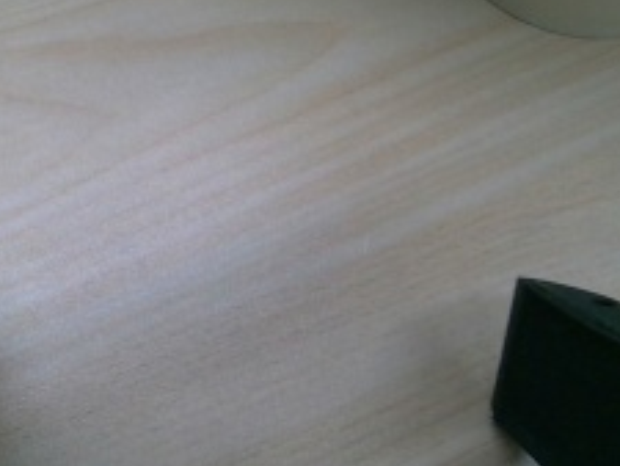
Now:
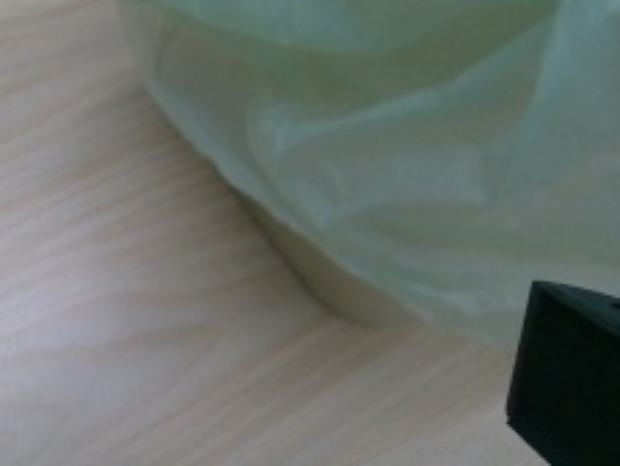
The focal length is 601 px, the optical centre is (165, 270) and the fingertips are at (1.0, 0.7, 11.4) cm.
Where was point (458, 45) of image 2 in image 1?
out of view
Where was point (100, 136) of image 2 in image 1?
out of view
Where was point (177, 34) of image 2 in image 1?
out of view
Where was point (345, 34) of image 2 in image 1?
out of view
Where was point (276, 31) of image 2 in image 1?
out of view
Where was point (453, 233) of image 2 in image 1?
out of view
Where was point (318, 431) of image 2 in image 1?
[492, 163]
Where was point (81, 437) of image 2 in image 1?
[125, 145]
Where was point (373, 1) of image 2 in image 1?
out of view
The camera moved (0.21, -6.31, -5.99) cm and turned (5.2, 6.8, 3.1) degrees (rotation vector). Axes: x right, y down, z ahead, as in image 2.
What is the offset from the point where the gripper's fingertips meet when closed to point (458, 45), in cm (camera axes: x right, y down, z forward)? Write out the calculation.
Match in image 1: out of view, so can't triangulate
Estimated depth ≈ 11.9 cm
Right of the camera = (x − centre x) × depth ÷ focal length = (458 − 165) × 11.9 ÷ 601 = 5.8 cm
Down from the camera = (y − centre y) × depth ÷ focal length = (45 − 270) × 11.9 ÷ 601 = -4.5 cm
Offset = (right, down, depth) − fingertips = (5.8, -4.5, 11.9) − (1.0, 0.7, 11.4) = (4.8, -5.2, 0.5) cm
Between the fingers? no
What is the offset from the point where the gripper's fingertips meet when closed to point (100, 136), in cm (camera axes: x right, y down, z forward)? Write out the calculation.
Match in image 1: out of view, so can't triangulate
Estimated depth ≈ 24.3 cm
Right of the camera = (x − centre x) × depth ÷ focal length = (100 − 165) × 24.3 ÷ 601 = -2.6 cm
Down from the camera = (y − centre y) × depth ÷ focal length = (136 − 270) × 24.3 ÷ 601 = -5.4 cm
Offset = (right, down, depth) − fingertips = (-2.6, -5.4, 24.3) − (1.0, 0.7, 11.4) = (-3.6, -6.1, 12.9) cm
Between the fingers? no
